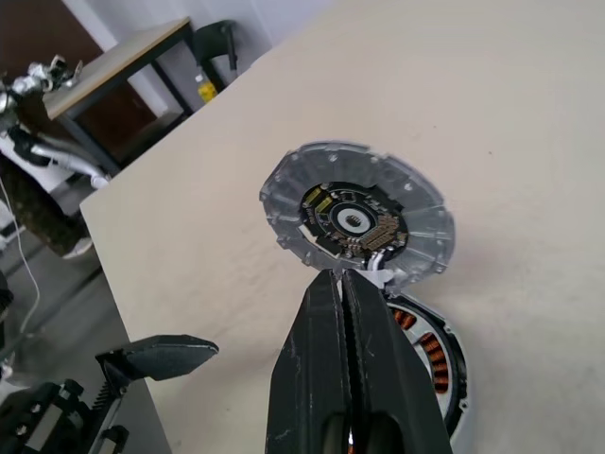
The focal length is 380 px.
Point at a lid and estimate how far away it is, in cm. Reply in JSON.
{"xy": [345, 205], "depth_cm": 16.9}
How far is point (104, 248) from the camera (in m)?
0.471
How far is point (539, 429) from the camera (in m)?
0.156
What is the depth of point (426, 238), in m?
0.165
